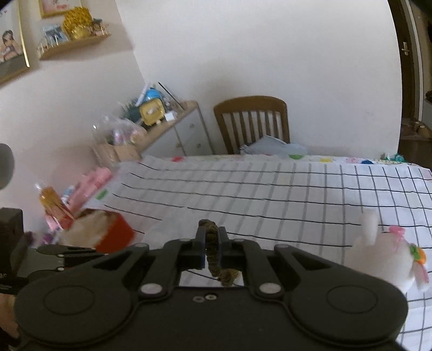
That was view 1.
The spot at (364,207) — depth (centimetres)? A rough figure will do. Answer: It's about 29 cm away.
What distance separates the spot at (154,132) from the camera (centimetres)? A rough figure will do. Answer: Roughly 97 cm.
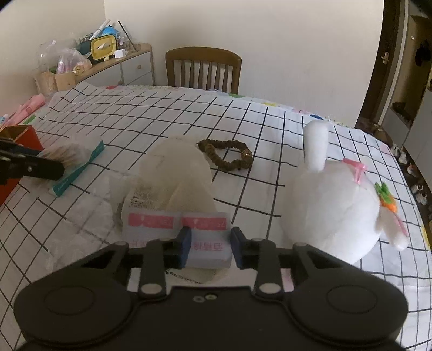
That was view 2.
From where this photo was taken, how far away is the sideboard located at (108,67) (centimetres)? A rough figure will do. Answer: I'd estimate 71 cm.
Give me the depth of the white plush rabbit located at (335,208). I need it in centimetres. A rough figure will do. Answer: Roughly 13 cm from the viewpoint.
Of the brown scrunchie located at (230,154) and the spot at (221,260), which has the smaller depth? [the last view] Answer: The nearer one is the spot at (221,260).
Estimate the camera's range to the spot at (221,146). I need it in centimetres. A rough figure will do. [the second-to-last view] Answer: Its depth is about 136 cm.
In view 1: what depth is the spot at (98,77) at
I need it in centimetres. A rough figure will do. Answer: The spot at (98,77) sits about 91 cm away.
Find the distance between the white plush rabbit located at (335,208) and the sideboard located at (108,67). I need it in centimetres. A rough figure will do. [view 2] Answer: I get 97 cm.
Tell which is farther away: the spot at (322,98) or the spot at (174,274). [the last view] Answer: The more distant is the spot at (322,98).
